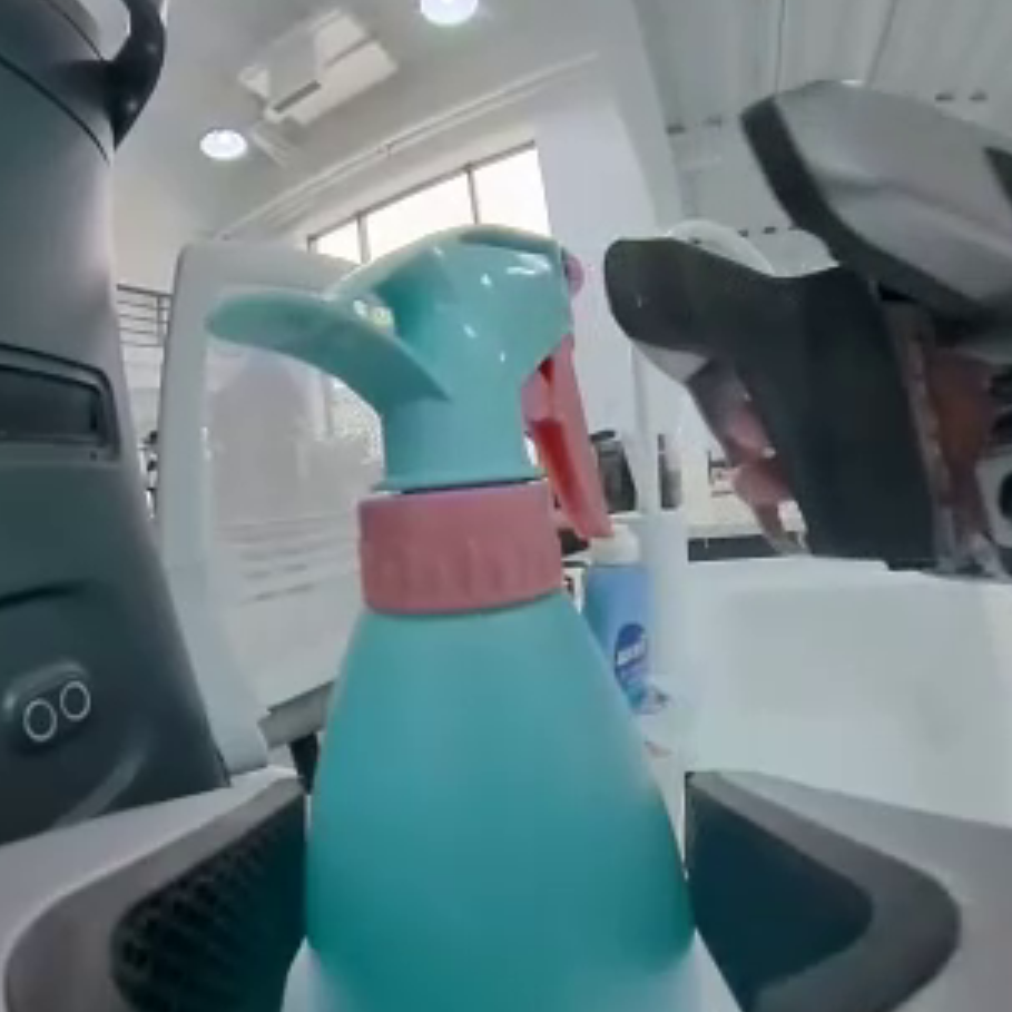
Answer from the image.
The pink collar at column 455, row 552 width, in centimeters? 2.0cm wide.
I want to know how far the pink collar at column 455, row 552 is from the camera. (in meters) Somewhere near 0.081m.
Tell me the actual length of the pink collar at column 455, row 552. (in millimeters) I make the pink collar at column 455, row 552 about 34mm.
